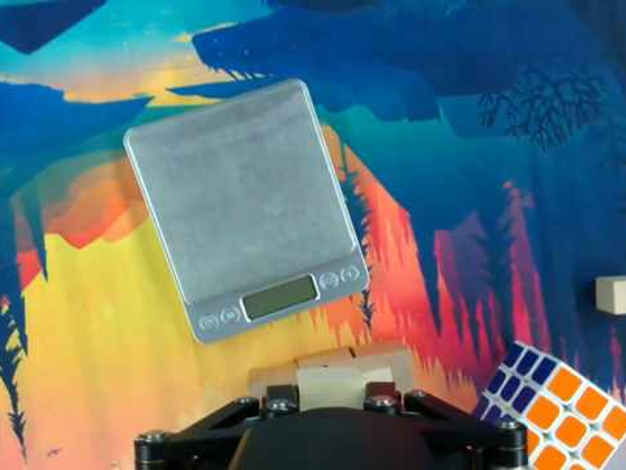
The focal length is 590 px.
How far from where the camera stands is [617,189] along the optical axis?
35.8 centimetres

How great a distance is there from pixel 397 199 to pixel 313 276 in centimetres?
6.9

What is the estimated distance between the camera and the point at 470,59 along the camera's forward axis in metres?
0.349

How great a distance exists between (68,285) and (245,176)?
120mm

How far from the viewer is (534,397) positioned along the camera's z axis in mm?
306

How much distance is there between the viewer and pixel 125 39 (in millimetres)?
338

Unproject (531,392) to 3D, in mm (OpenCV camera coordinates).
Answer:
(117, 84, 311)

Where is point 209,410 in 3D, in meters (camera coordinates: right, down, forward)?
(-0.061, 0.104, 0.351)

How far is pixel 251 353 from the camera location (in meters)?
0.351

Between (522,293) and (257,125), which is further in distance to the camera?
(522,293)

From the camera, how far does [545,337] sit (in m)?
0.360

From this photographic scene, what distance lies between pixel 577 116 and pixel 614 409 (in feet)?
0.560

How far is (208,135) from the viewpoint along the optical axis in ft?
1.084

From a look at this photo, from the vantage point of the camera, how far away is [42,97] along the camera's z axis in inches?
13.29

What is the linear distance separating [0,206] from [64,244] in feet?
0.132

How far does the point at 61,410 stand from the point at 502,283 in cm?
27.1

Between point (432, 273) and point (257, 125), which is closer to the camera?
point (257, 125)

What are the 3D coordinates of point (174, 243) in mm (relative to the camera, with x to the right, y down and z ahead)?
(-77, 5, 332)

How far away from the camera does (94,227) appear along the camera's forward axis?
342 mm

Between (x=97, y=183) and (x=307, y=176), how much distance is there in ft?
0.392
